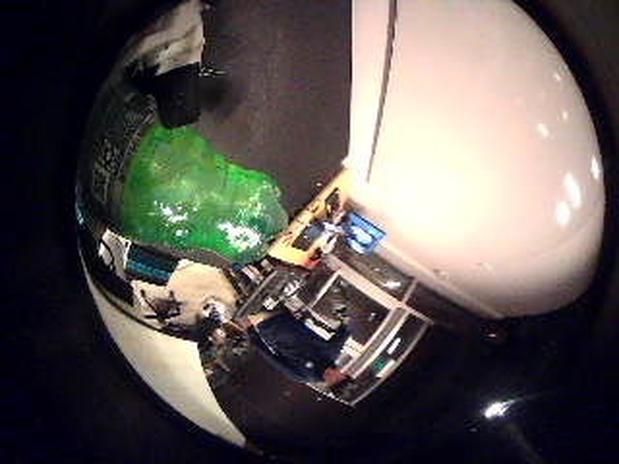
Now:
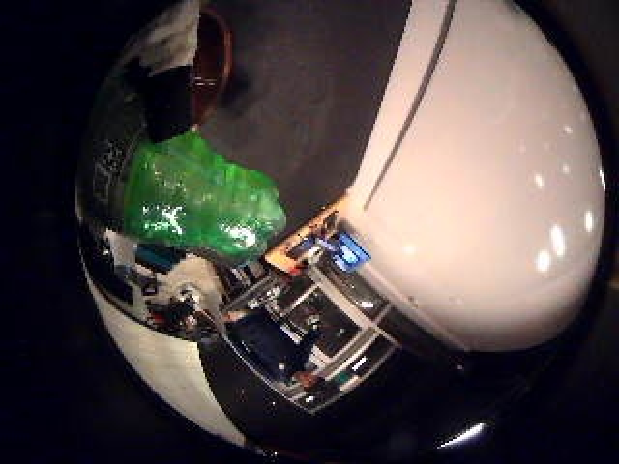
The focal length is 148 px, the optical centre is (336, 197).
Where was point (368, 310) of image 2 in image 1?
[395, 290]
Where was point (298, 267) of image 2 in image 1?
[313, 258]
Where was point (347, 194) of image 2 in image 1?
[344, 168]
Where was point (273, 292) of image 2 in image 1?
[291, 288]
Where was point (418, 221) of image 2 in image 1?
[428, 179]
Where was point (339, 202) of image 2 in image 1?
[337, 177]
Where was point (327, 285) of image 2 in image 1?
[349, 271]
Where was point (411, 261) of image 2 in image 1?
[428, 230]
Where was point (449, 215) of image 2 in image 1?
[461, 164]
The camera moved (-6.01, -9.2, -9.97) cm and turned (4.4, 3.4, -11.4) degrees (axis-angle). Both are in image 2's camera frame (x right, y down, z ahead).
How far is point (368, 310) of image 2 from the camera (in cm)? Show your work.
In image 1: (395, 290)
Lens distortion: too large to triangulate
Depth ~ 258.1 cm
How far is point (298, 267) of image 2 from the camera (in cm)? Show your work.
In image 1: (313, 258)
Lens distortion: too large to triangulate
Depth ~ 158.0 cm
